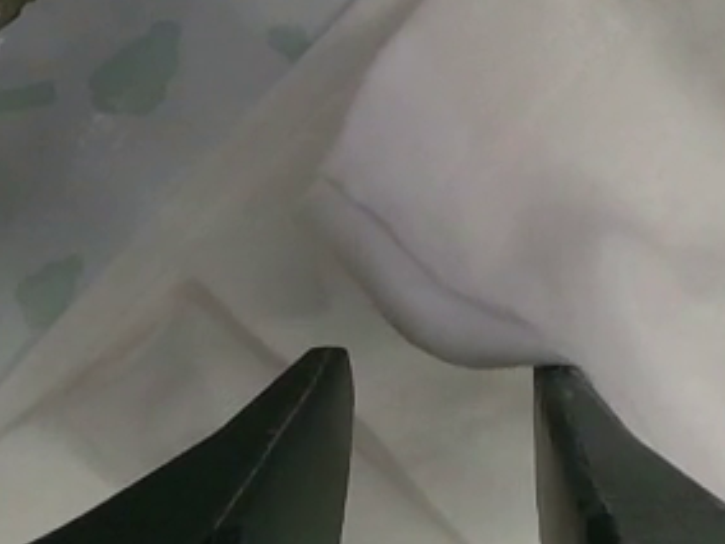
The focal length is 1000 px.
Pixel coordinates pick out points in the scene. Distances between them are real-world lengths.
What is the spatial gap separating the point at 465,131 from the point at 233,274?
0.142ft

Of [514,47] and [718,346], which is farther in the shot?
[718,346]

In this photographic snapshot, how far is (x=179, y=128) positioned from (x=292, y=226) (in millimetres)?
23

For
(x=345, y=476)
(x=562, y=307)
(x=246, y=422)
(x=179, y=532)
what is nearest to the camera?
(x=179, y=532)

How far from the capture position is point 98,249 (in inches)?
6.30

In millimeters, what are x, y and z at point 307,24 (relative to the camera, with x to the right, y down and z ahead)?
(-8, -37, 149)

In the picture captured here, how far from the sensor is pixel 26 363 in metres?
0.166

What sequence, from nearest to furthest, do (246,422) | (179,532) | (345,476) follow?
(179,532) < (246,422) < (345,476)

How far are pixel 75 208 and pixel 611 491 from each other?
9.8cm

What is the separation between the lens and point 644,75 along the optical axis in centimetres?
15.2

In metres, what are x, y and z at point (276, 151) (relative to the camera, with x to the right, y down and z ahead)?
(-0.013, -0.018, 0.155)

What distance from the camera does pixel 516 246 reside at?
0.529 ft

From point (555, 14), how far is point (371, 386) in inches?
2.72

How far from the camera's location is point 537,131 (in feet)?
0.506

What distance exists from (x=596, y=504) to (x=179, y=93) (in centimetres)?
9.2

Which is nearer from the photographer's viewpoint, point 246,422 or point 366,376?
point 246,422

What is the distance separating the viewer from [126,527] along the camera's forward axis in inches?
3.47

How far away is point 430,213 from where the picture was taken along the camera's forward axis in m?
0.158

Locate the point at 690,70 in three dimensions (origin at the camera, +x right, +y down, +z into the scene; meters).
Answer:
(0.052, -0.032, 0.151)

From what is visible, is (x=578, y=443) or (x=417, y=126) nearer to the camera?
(x=578, y=443)

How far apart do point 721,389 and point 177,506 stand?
0.116 m

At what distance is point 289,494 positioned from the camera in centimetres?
10.2

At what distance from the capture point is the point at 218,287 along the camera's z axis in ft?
0.534
